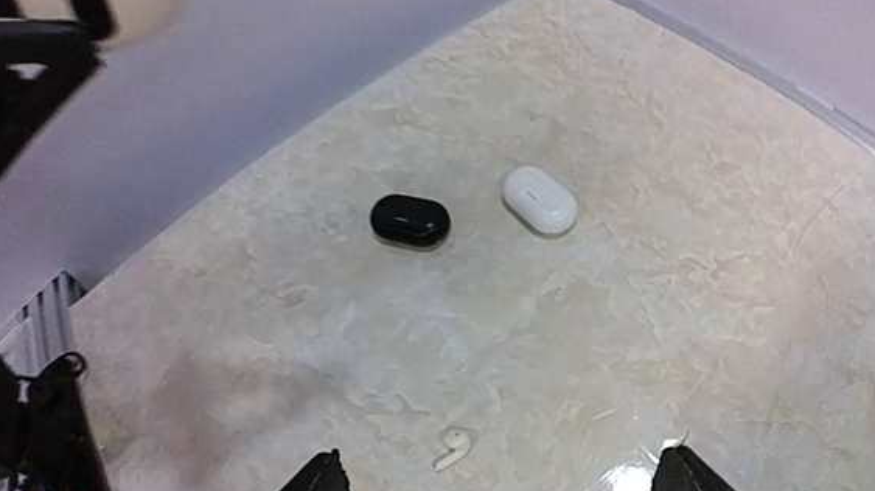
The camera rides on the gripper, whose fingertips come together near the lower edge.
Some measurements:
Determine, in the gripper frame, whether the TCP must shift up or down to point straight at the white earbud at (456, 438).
Down.
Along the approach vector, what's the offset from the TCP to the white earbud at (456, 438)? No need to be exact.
About 17 centimetres.
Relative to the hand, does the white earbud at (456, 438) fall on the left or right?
Left.
